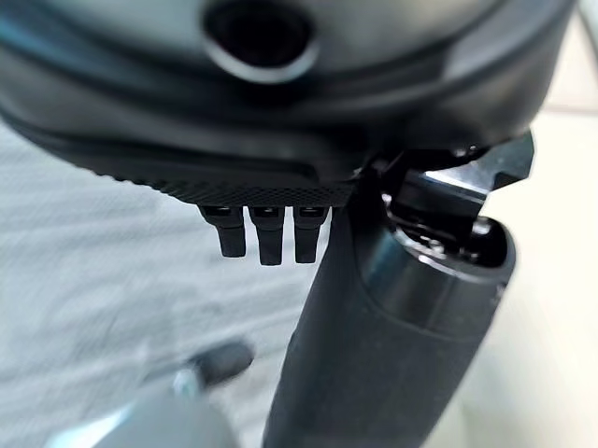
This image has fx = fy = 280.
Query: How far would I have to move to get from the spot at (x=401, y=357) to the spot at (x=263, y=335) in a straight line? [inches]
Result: 22.9in
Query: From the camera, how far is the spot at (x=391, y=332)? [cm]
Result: 6.4cm
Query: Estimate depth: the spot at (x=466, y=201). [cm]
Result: 6.6cm
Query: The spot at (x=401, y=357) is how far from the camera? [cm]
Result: 6.6cm
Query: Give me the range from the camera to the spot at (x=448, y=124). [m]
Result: 0.053m
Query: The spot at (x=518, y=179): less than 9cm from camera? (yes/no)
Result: Yes
